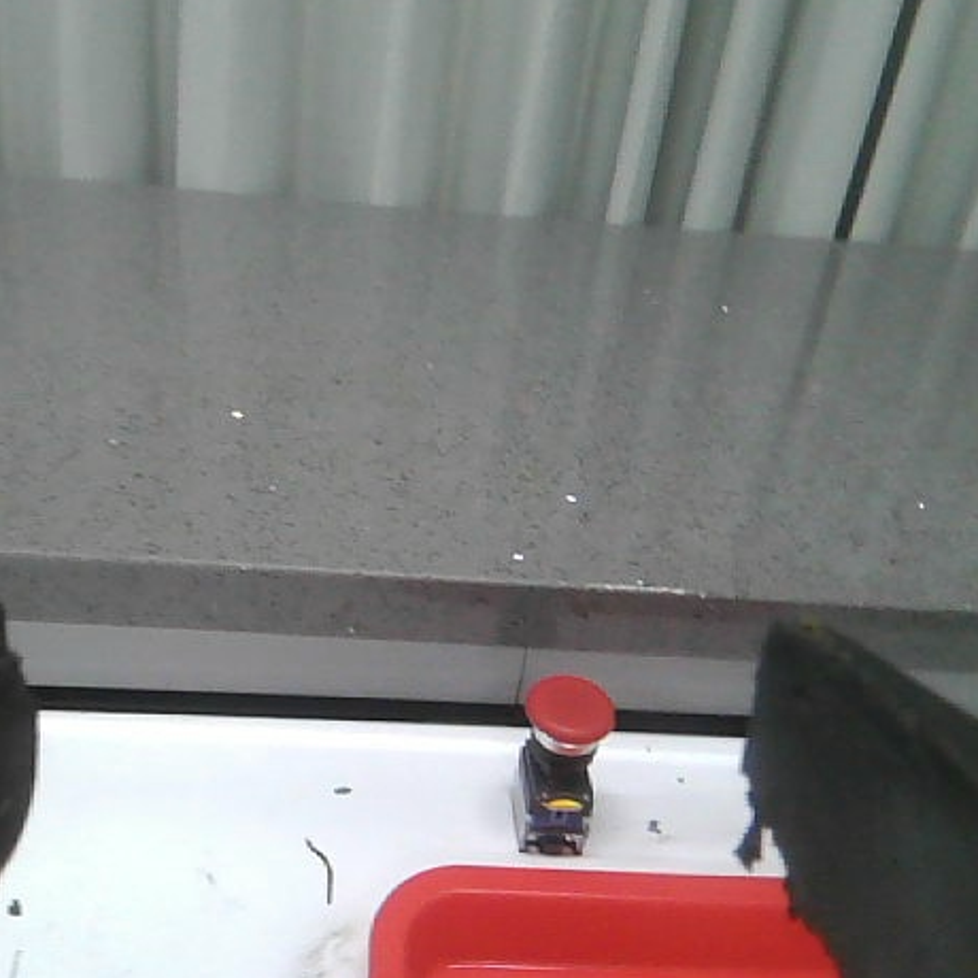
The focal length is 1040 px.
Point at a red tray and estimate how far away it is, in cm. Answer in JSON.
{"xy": [468, 934], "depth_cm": 41.6}
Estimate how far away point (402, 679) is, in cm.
53.4
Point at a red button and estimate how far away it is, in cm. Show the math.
Location: (570, 706)
Edge pixels: (526, 709), (613, 709)
Size in pixels = 613 - 526 = 87 px
True size: about 3.8 cm
Distance = focal length * true size / size in pixels = 1040 * 3.8 / 87 = 45.4 cm
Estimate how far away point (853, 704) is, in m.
0.083
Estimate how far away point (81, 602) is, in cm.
49.7
